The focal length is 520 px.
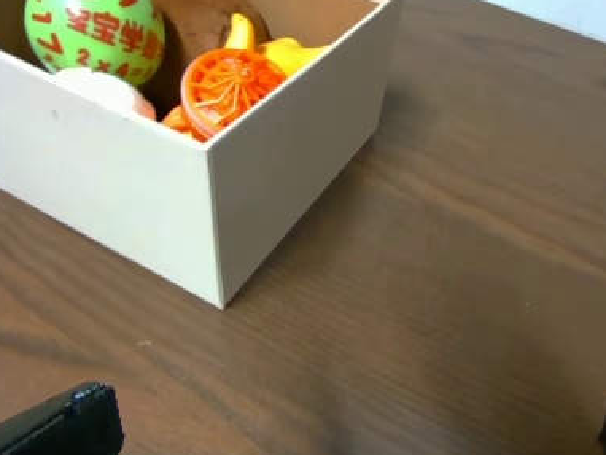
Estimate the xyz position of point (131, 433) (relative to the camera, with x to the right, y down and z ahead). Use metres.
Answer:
(-0.069, 0.084, 0.214)

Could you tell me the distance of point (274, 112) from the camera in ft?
0.711

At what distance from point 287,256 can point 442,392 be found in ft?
0.353

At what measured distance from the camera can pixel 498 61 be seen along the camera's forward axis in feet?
1.498

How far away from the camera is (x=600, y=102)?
1.391 ft

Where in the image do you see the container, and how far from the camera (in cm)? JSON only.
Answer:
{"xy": [124, 172], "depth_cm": 22.2}

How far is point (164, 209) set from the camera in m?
0.225

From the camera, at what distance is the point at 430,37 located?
47.6 cm

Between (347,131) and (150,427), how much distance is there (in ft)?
0.631

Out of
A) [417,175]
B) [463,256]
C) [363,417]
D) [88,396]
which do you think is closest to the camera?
[88,396]

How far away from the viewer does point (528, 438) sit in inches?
8.63

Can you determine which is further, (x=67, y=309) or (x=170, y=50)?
(x=170, y=50)

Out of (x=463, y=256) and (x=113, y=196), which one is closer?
(x=113, y=196)

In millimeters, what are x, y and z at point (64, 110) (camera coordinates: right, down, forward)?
(-94, -46, 216)

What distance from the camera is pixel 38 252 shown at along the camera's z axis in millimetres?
276

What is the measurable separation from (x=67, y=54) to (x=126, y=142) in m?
0.092

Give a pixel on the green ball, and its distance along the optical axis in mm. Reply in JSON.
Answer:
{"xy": [93, 23], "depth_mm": 263}

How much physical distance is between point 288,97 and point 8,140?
5.45 inches

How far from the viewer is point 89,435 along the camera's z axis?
9.0 centimetres
